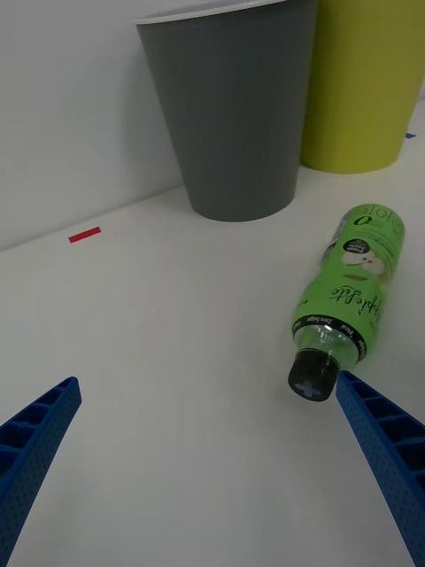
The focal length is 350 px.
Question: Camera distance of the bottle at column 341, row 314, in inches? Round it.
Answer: 10 inches.

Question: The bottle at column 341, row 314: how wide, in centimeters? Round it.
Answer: 6 centimeters, roughly.

